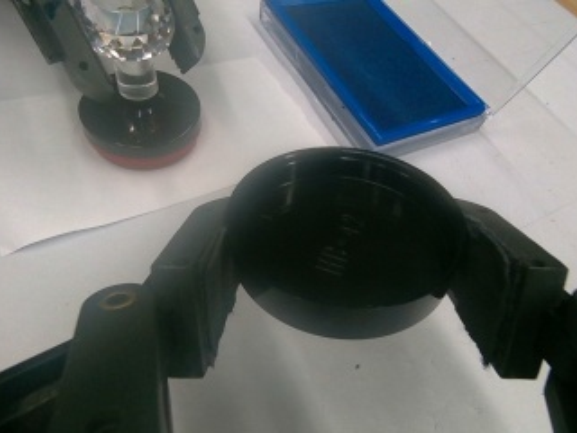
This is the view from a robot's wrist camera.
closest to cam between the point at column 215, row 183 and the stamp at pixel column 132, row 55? the stamp at pixel column 132, row 55
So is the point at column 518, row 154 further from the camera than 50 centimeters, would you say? no
